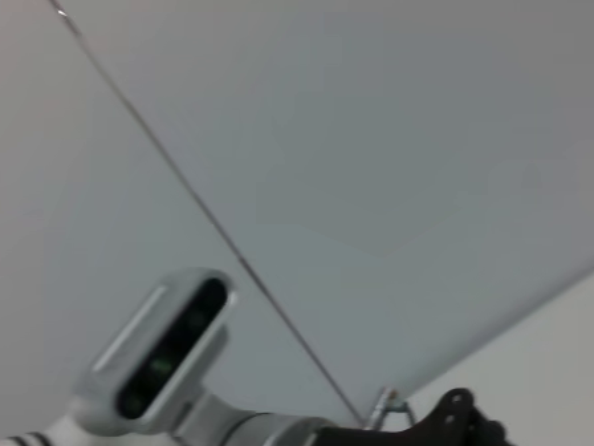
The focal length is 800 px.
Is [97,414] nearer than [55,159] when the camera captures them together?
Yes

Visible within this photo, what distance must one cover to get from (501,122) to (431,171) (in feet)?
0.260

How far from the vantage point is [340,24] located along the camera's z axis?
71.9cm

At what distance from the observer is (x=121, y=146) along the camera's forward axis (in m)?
0.715

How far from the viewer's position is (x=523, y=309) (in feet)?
2.600

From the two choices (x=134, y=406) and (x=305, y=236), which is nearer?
(x=134, y=406)

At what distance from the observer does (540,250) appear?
78.0cm

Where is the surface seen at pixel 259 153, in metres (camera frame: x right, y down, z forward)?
(-0.034, -0.063, 0.730)

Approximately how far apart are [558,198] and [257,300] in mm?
305

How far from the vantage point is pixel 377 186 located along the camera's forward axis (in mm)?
750

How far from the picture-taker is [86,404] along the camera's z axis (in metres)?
0.356

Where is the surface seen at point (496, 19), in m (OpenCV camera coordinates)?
(0.181, -0.184, 0.734)

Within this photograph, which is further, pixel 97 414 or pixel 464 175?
pixel 464 175

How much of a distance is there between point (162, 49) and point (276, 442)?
17.43 inches

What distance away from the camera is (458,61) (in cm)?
73.8

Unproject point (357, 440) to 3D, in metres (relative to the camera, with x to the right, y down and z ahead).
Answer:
(0.026, 0.092, 0.339)

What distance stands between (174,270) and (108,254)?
0.061 meters

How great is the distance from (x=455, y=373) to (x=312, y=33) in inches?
13.54

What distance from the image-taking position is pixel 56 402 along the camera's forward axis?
2.485 ft

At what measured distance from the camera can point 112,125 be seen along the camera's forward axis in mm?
711

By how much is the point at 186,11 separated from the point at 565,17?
1.124 ft
